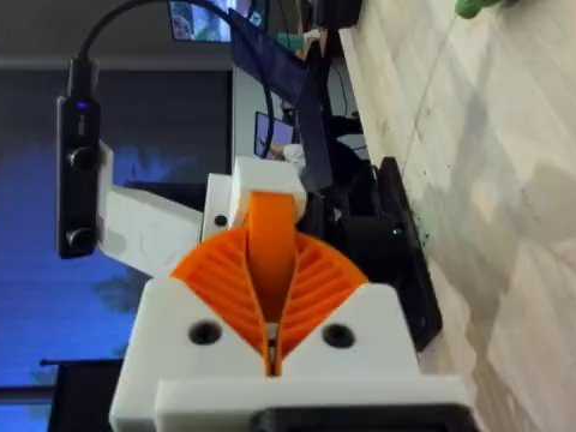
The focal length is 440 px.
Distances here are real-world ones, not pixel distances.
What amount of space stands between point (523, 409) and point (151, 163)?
3.114 metres

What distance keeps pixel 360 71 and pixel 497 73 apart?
381 mm

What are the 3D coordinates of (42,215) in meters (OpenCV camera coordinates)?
(-1.481, -0.003, 2.553)

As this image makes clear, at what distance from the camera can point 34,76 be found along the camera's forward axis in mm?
3107

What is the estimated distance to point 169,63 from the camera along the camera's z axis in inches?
144.92

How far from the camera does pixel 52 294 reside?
2319 mm

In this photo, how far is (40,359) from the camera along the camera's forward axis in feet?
7.041

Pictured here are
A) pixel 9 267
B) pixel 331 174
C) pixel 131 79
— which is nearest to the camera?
pixel 331 174

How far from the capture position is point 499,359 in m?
0.312

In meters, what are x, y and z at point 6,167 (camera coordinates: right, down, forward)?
(-1.803, -0.312, 2.691)

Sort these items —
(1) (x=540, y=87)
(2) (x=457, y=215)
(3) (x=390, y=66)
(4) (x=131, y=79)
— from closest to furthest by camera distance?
(1) (x=540, y=87), (2) (x=457, y=215), (3) (x=390, y=66), (4) (x=131, y=79)

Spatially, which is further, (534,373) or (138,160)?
(138,160)

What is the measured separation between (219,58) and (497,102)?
12.122 feet

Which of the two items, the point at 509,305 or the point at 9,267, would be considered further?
the point at 9,267

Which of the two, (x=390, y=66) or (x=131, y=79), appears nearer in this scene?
(x=390, y=66)

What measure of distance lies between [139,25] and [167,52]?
29.9 cm

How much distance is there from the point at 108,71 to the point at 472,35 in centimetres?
375.6

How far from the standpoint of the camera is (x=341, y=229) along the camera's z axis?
43.6 cm

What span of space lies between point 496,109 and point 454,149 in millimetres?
66

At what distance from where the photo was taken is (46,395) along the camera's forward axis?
6.793ft

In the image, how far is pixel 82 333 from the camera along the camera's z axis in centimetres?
223.8

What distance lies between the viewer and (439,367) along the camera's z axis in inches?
15.85

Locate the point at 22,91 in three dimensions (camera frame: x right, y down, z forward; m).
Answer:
(-1.912, -0.895, 3.020)
